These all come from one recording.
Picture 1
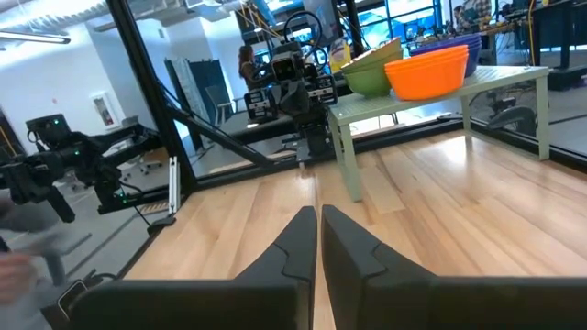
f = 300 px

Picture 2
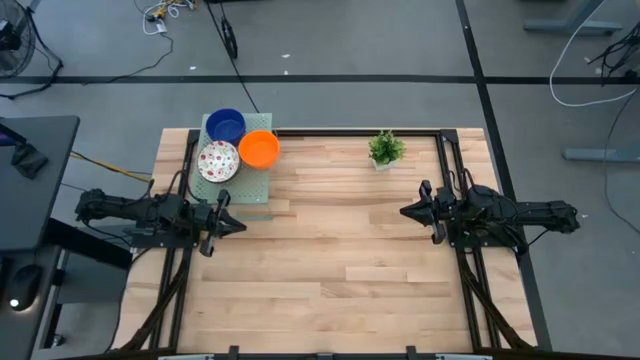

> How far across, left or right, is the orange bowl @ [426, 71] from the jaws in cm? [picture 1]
right 18.7 centimetres
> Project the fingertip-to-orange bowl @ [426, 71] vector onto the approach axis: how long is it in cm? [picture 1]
36.2 centimetres
